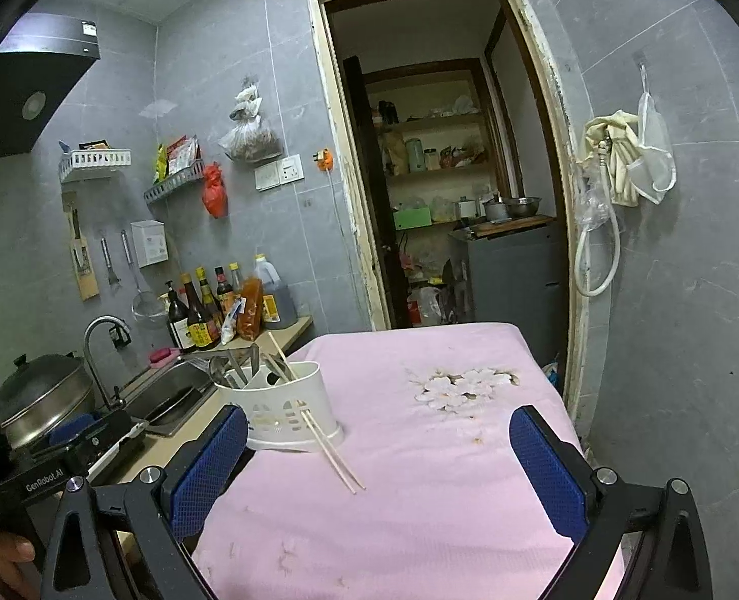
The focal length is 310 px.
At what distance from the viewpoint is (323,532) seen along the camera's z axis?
0.888 ft

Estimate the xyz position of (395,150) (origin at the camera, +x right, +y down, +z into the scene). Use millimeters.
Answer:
(183, -1077, 2052)

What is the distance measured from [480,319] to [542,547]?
1219mm

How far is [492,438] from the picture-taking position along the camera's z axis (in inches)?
14.77

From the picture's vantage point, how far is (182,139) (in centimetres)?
93.5

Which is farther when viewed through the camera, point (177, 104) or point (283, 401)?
point (177, 104)

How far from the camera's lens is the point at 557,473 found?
66 millimetres

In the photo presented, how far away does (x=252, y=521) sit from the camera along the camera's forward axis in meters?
0.289

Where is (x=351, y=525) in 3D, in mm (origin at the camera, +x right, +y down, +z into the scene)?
(-22, 251, 283)

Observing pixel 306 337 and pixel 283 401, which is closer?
pixel 283 401

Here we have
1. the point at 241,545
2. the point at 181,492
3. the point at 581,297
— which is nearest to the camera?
the point at 181,492

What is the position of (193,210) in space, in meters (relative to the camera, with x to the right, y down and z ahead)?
(-0.683, -0.355, 1.042)

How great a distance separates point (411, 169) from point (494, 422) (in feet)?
6.596

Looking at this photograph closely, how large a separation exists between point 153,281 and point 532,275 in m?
1.569

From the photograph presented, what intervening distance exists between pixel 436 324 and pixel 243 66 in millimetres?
1736

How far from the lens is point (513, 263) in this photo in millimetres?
1262

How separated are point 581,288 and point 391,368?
2.063ft

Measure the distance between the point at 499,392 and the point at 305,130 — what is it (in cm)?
92.4

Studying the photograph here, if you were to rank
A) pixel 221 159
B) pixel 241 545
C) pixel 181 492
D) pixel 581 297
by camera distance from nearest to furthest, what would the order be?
pixel 181 492, pixel 241 545, pixel 581 297, pixel 221 159

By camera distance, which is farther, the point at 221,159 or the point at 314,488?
the point at 221,159

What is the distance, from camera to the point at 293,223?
996 millimetres

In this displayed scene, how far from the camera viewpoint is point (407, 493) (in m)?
0.321

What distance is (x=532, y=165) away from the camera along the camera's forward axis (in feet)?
4.888
